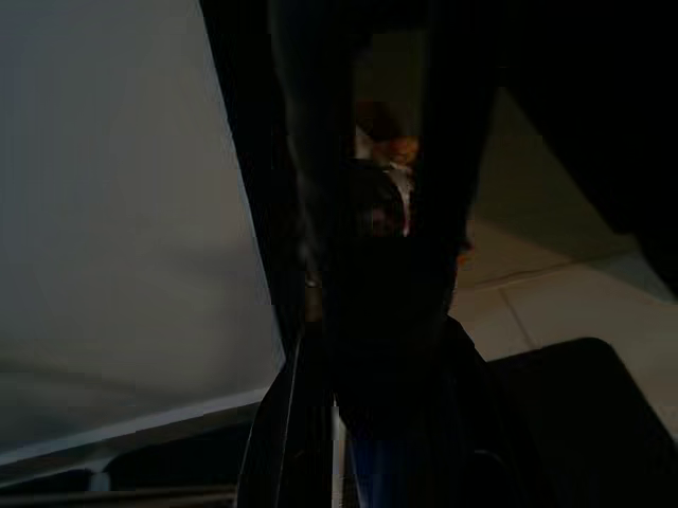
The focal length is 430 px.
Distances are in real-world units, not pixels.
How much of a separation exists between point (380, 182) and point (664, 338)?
0.670m

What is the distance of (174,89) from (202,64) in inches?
1.01

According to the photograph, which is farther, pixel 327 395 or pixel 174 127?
pixel 174 127

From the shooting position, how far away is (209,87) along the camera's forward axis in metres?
0.274

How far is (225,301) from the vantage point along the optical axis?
1.535 ft

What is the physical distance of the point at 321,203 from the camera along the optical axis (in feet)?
0.255

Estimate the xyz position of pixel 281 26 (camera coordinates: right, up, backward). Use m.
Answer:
(-0.008, 0.031, -0.061)

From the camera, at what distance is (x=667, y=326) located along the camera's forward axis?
2.939 feet

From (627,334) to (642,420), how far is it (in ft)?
0.590

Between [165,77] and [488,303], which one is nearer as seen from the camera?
[165,77]

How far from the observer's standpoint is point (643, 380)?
83.1cm

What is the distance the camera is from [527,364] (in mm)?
848

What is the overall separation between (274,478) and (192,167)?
0.292m

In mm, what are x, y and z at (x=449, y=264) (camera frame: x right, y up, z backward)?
(18, -3, -71)

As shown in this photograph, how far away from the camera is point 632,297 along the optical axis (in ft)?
3.075

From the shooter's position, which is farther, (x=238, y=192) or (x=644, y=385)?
(x=644, y=385)

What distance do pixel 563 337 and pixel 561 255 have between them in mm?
221

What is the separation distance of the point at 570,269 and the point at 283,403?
106.9cm

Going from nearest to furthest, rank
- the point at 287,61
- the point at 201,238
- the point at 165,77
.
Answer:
the point at 287,61
the point at 165,77
the point at 201,238

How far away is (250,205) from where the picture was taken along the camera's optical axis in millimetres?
356

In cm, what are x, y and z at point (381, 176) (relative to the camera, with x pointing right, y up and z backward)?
(8.8, 14.6, -87.6)

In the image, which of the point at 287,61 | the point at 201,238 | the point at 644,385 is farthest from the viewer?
the point at 644,385

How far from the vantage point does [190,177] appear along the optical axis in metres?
0.327
